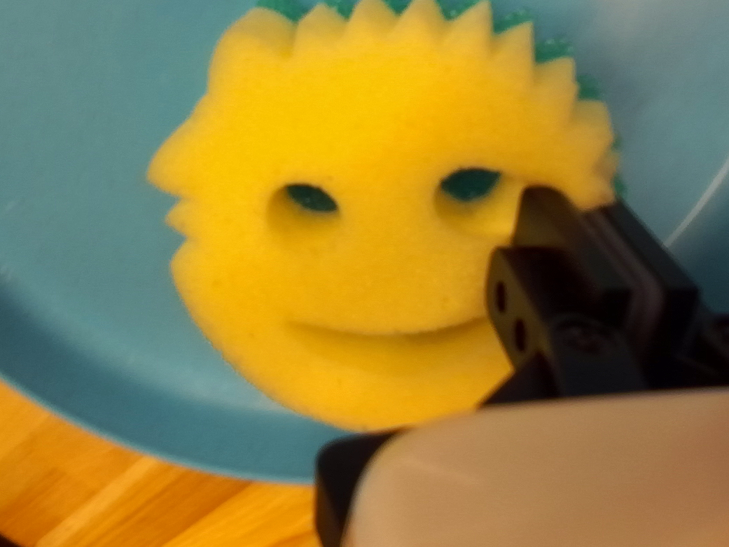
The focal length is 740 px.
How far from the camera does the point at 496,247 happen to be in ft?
0.526

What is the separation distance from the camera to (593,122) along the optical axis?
5.91 inches

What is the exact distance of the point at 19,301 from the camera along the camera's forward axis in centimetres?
21.2

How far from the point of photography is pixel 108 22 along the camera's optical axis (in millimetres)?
176

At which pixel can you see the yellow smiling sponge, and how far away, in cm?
(384, 259), 16.3 cm

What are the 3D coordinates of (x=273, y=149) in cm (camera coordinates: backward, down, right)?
(-15.0, -2.5, -1.9)

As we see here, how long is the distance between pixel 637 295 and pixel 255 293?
8.0 cm

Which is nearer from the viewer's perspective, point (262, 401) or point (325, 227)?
point (325, 227)

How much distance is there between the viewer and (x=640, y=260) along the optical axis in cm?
13.0

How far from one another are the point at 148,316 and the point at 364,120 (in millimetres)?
109

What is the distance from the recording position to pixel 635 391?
4.16 inches

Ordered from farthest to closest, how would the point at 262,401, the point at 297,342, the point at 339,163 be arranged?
the point at 262,401
the point at 297,342
the point at 339,163

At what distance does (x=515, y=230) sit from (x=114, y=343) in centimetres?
13.1

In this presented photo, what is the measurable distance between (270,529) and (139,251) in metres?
0.128

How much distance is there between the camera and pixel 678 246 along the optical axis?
0.710 feet

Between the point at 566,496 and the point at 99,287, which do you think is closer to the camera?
the point at 566,496

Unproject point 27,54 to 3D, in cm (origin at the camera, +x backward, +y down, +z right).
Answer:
(-17.8, -5.6, -8.5)

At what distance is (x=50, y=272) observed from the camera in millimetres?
212
